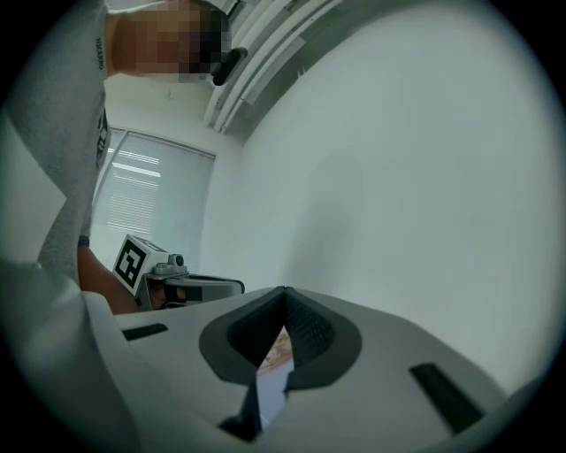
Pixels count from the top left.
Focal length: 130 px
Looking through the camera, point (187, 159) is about 112.6cm away.
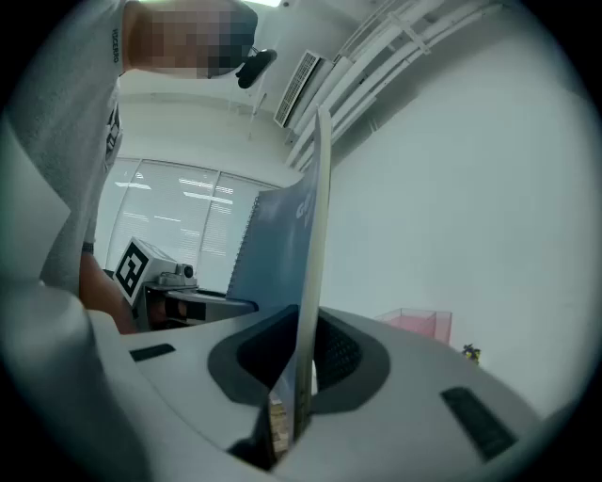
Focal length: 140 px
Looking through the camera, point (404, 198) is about 85.1cm away.
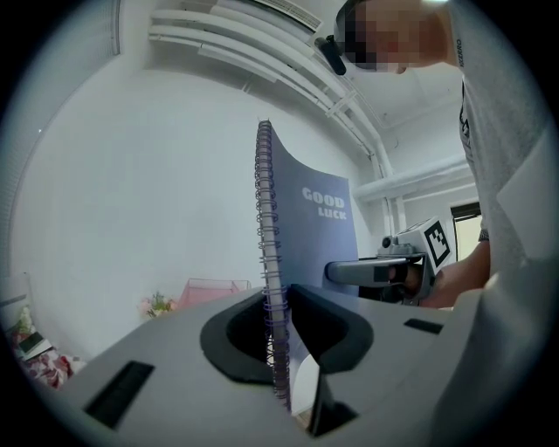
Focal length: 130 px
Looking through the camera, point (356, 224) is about 147.4cm away.
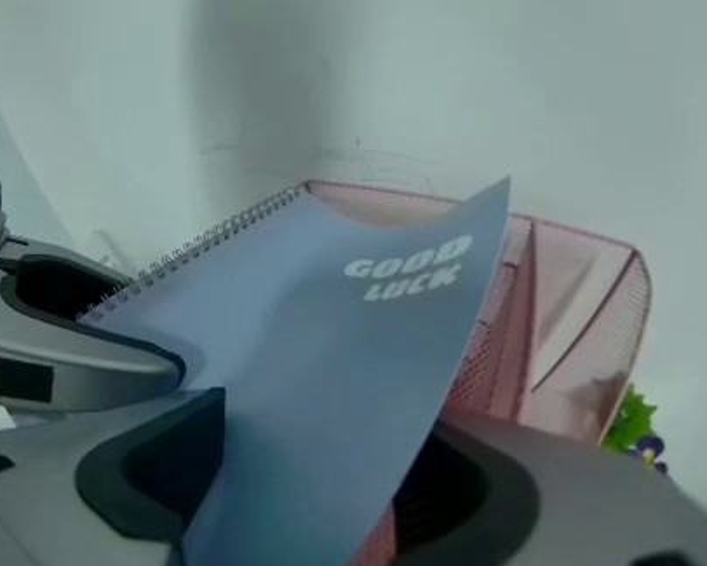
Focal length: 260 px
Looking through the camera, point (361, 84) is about 22.9cm away.
